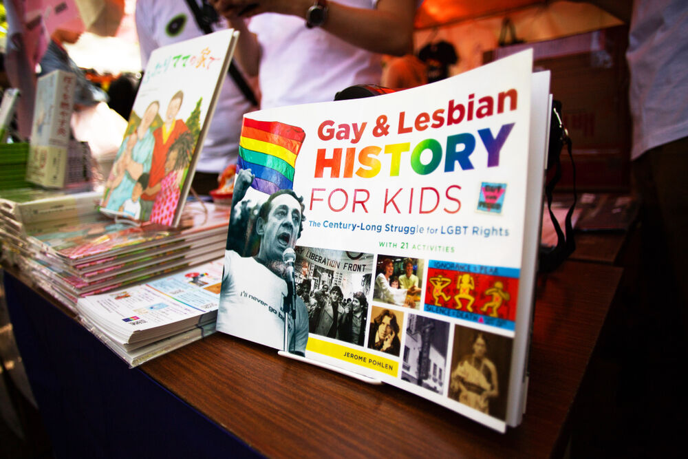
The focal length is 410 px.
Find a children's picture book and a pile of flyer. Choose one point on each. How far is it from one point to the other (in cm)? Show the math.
Children's picture book: at (398, 235), depth ≈ 33.1 cm
Pile of flyer: at (156, 312), depth ≈ 42.6 cm
Gap across the image ≈ 25.2 cm
Depth gap = 42.6 - 33.1 = 9.5 cm
Distance = sqrt(gap across the image^2 + depth gap^2) = sqrt(25.2^2 + 9.5^2) = 26.9 cm
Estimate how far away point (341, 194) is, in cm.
36.6
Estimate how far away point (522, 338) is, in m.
0.278
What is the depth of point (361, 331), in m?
0.340
